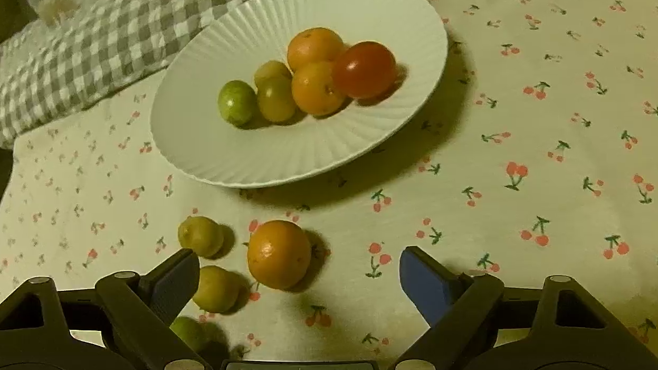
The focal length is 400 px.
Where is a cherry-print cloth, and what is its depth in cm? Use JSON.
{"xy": [565, 145], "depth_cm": 18.0}
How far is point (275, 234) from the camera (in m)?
0.187
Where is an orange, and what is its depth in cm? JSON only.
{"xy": [278, 248], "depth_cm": 18.4}
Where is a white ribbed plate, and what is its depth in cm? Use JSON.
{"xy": [360, 7], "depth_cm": 28.4}
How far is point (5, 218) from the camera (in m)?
0.362
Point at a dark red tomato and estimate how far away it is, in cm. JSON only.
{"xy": [366, 67], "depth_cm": 21.4}
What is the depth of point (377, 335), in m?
0.164
